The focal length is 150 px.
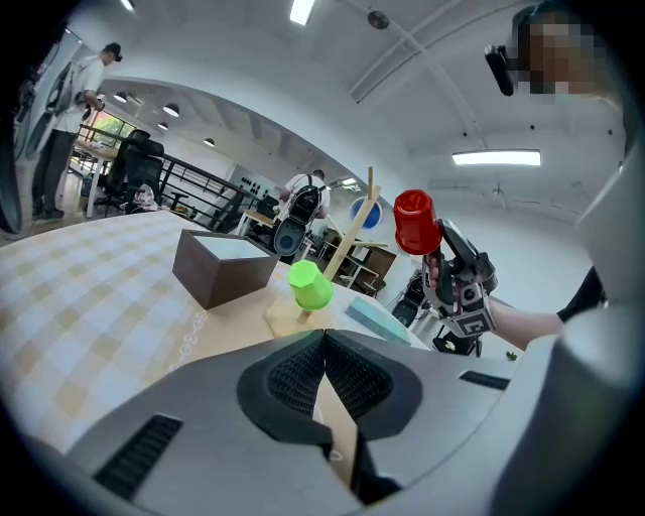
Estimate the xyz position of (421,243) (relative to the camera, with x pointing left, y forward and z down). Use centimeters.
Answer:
(-13.6, 18.3, -1.8)

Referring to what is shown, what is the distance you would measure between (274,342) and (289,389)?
1.16 inches

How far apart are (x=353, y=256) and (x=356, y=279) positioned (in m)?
0.698

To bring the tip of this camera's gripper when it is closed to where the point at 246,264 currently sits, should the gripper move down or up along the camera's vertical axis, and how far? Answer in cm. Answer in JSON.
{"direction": "up", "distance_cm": 3.8}

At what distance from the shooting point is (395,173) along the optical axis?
267.2 cm

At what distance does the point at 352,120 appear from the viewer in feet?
6.920

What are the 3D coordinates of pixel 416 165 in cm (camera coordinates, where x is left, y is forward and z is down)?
(-206.4, 268.4, -195.9)

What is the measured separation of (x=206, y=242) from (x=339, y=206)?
18.650 feet

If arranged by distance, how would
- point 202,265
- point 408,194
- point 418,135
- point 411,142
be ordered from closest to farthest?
point 408,194, point 202,265, point 418,135, point 411,142

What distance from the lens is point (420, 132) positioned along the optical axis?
1.976 m

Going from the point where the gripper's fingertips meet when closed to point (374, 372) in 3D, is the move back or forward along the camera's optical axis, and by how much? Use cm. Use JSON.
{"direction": "back", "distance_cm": 5.0}

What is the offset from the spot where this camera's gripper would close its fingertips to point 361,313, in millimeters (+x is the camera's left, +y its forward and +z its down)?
(-130, 384, 142)

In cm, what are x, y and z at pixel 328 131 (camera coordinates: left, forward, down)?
(-11.9, 207.8, -204.2)

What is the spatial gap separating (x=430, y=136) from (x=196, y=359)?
3545mm

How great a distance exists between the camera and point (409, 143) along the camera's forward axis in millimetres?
2383

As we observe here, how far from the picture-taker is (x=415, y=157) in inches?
97.10

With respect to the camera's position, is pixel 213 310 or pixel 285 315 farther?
pixel 285 315

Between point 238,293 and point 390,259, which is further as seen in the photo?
point 390,259

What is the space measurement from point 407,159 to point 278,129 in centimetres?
258.4

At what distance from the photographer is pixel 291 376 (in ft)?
0.224

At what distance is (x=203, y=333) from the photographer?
18.0 cm

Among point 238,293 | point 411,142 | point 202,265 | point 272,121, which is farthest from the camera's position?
point 411,142

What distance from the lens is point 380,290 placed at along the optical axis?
11.618 feet

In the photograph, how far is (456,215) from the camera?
2578 millimetres

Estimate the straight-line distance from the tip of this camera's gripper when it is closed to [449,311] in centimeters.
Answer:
20.6

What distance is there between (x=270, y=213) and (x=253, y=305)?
2776 mm

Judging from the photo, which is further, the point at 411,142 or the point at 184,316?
the point at 411,142
